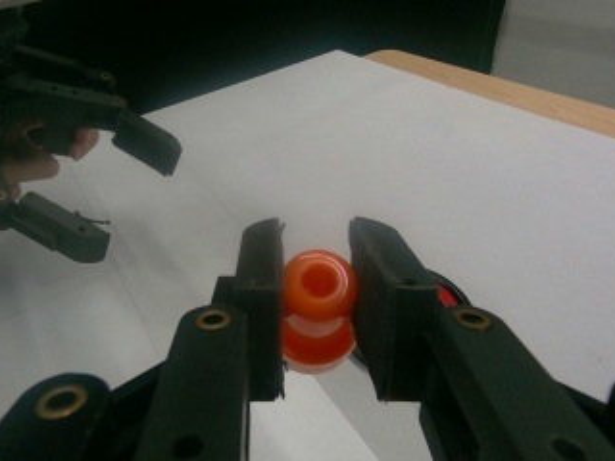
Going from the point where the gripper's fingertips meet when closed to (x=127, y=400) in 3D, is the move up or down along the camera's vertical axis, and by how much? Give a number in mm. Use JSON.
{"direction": "down", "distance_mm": 19}

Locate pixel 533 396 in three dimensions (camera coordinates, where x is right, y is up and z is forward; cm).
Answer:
(2.8, -2.1, 5.4)

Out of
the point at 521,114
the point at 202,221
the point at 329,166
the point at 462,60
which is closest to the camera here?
the point at 202,221

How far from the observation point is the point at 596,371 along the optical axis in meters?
0.205

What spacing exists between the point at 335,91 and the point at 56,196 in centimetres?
31.2

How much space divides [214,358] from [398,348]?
34 millimetres

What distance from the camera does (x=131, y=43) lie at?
1.633 feet

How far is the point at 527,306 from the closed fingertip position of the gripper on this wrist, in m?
0.176

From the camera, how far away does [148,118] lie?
0.471 meters

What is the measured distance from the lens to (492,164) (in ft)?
1.139

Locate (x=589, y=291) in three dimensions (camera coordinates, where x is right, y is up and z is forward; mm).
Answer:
(156, -34, 242)

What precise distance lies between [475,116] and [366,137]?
0.362 ft

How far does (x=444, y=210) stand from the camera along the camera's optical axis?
0.306 m

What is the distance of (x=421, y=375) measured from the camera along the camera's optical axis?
0.252 ft

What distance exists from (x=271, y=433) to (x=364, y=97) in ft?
1.219

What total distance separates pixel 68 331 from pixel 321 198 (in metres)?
0.198

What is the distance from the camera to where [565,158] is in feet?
1.134

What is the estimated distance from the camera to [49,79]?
0.732ft

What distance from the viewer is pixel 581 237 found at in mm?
275

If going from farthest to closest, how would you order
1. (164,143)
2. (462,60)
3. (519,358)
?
(462,60), (164,143), (519,358)

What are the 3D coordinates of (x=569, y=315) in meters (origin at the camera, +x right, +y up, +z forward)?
(0.139, -0.045, 0.230)

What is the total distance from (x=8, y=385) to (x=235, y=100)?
0.366 m

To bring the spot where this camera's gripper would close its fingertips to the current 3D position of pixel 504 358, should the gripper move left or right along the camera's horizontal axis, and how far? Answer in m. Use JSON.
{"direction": "right", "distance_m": 0.027}

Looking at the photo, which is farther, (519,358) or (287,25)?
(287,25)

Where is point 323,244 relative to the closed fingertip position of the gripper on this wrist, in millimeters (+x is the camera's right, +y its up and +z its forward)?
(9, -3, 174)

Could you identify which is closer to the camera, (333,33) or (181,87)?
(181,87)

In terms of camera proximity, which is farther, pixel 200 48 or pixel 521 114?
pixel 200 48
